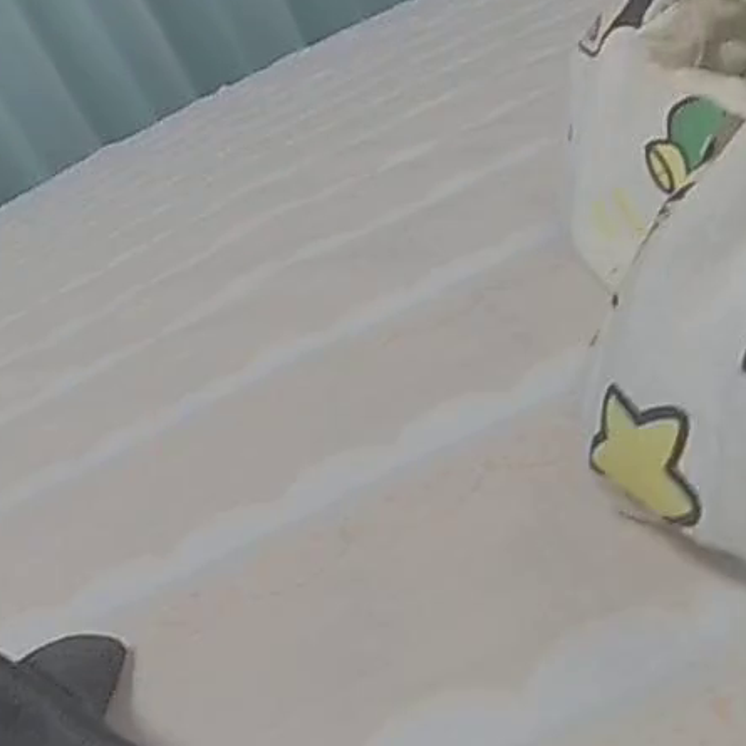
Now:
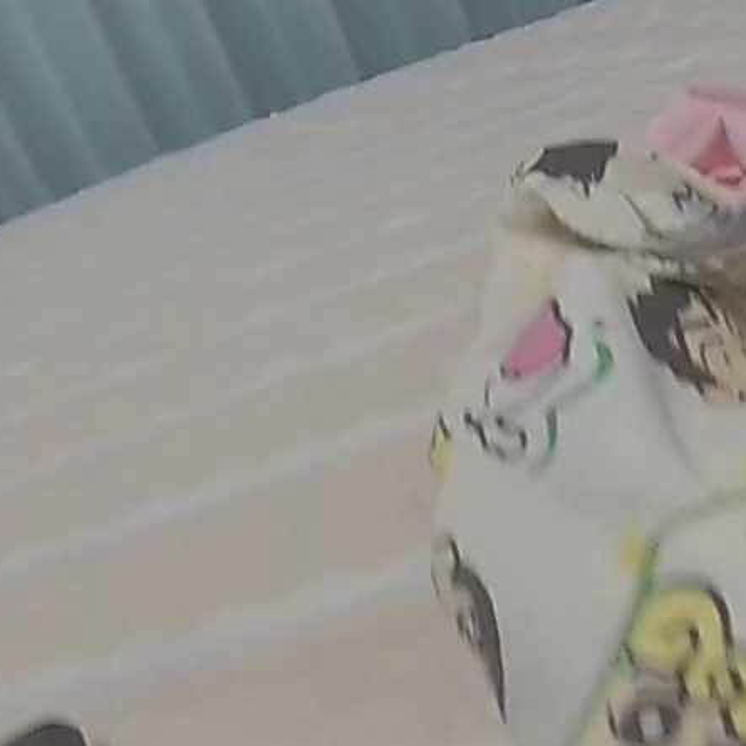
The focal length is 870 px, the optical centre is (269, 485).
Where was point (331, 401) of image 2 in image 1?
[368, 387]
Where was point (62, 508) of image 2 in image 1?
out of view
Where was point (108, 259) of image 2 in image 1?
[48, 257]
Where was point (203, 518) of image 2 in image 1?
[194, 596]
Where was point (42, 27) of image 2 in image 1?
out of view
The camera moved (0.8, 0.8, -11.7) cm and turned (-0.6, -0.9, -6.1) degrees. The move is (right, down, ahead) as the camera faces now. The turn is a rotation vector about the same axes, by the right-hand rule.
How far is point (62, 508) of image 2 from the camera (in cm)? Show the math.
Match in image 1: out of view, so can't triangulate
Depth by eye ≈ 34.9 cm
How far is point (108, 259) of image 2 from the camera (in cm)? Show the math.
Match in image 1: (48, 257)
Lens distortion: too large to triangulate
Depth by eye ≈ 69.1 cm
